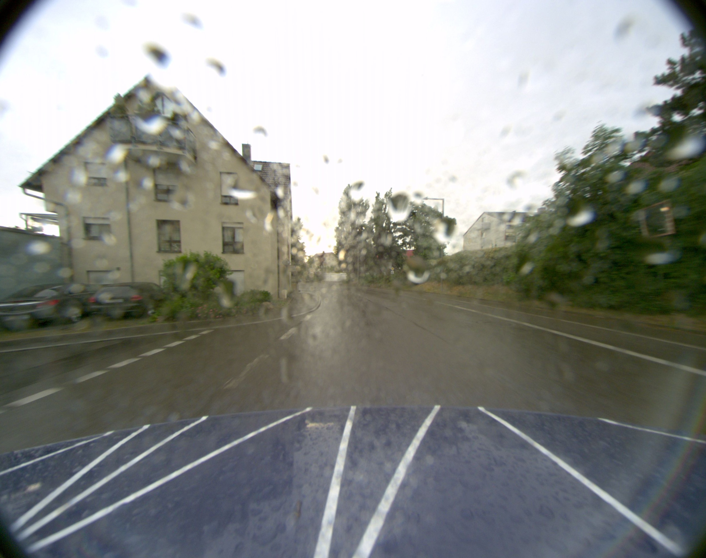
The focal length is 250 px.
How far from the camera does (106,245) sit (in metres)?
12.9

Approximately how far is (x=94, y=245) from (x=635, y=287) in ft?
73.9

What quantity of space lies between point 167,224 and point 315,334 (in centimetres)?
1210

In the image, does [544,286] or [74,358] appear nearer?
[74,358]

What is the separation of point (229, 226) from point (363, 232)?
3310 centimetres

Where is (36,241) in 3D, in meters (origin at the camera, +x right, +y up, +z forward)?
(-14.07, 1.79, 10.96)

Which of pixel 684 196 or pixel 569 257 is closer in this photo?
pixel 684 196

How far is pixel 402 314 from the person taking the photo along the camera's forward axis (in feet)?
36.3

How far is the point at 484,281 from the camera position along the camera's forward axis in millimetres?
17578

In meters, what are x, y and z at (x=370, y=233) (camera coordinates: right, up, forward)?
(2.97, 8.79, 44.95)

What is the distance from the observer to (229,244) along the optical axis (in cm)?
1421

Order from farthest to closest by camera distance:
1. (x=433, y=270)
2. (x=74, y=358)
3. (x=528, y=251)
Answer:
(x=433, y=270) → (x=528, y=251) → (x=74, y=358)

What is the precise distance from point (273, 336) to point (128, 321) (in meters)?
7.01

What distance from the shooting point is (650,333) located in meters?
6.65

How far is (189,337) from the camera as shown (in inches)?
307

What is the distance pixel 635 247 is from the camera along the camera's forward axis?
7711mm

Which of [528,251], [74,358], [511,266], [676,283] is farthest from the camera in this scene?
[511,266]

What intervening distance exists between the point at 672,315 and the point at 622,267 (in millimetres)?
1815

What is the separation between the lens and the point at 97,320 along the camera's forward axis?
9198 millimetres

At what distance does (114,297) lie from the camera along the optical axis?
9252 mm

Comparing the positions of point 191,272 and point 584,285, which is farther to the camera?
point 191,272

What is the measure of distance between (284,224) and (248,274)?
17.4ft

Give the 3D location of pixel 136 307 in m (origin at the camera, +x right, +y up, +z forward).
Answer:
(-8.36, -0.98, 9.53)
